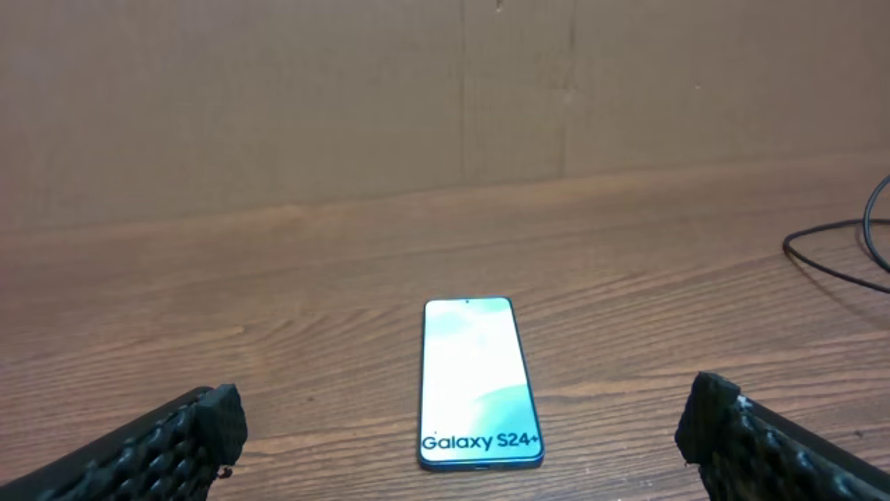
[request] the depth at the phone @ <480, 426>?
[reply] approximately 28.3 cm
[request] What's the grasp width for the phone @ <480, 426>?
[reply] approximately 7.4 cm
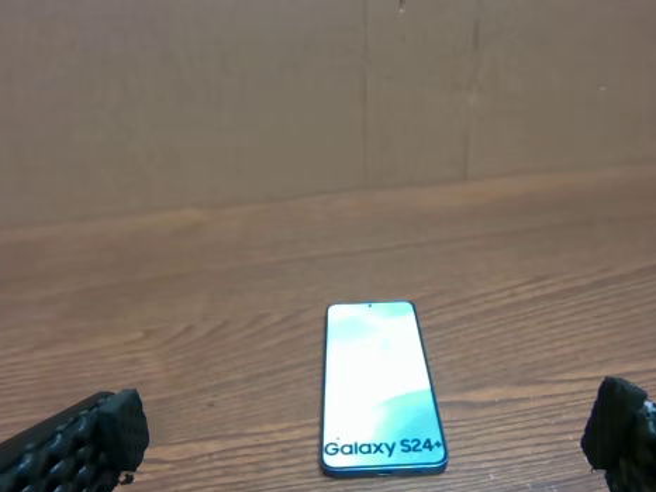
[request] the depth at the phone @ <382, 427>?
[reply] approximately 28.6 cm
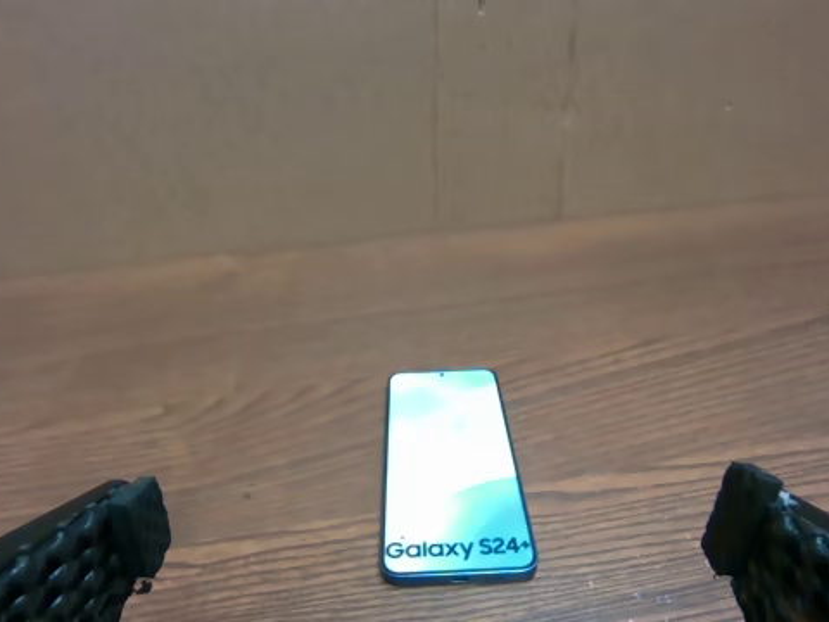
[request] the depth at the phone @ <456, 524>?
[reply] approximately 28.6 cm
